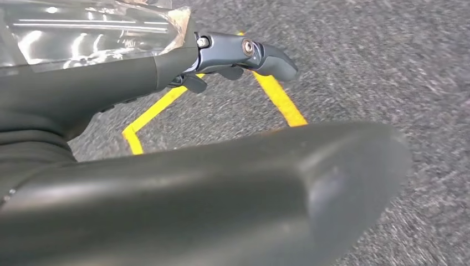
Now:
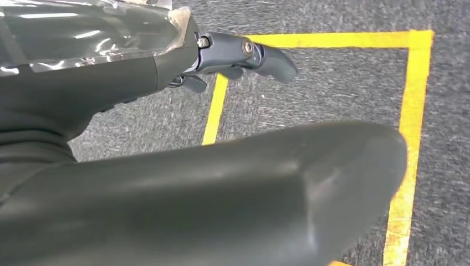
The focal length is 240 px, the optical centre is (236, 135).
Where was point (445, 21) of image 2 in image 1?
out of view
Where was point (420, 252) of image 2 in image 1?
out of view
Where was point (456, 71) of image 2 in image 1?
out of view
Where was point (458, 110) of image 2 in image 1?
out of view
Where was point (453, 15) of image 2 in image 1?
out of view
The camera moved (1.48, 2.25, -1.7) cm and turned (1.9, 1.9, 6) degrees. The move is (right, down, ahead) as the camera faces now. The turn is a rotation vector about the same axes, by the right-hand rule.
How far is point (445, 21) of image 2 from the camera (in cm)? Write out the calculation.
In image 1: out of view, so can't triangulate
Estimated depth ≈ 47.9 cm
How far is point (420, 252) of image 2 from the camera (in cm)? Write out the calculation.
In image 1: out of view, so can't triangulate
Estimated depth ≈ 43.4 cm
